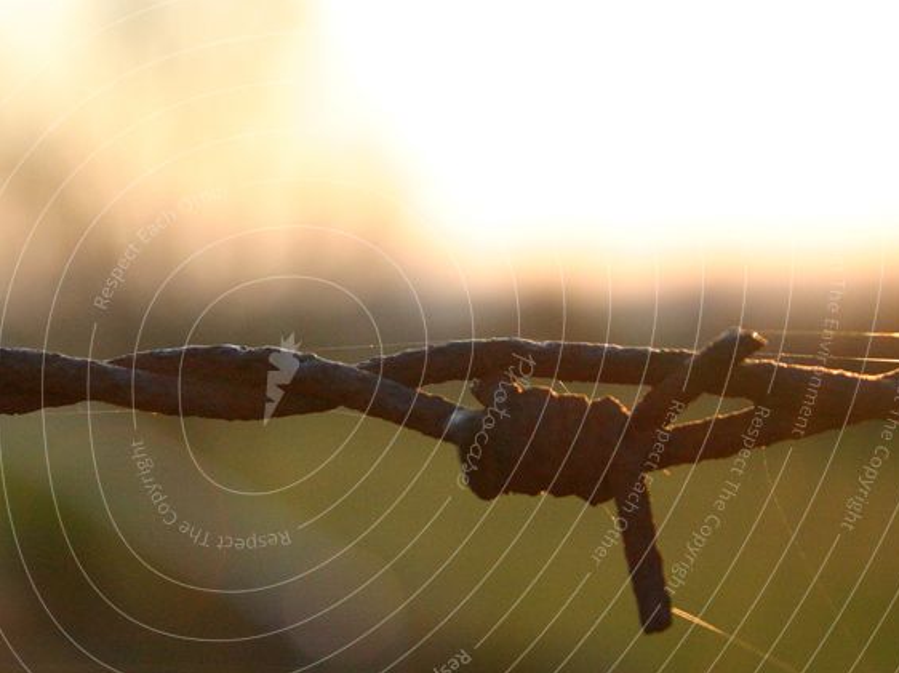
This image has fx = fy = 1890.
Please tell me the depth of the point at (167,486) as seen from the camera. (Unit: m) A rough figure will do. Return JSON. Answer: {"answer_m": 0.13}
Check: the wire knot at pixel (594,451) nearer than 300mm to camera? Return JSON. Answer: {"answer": true}
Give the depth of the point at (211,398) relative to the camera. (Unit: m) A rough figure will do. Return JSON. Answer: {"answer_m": 0.10}
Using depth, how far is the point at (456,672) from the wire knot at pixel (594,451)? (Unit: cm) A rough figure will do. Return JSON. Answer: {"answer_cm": 3}
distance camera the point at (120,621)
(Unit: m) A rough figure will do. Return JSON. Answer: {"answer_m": 0.13}
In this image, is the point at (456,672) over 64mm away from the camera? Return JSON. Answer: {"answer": true}
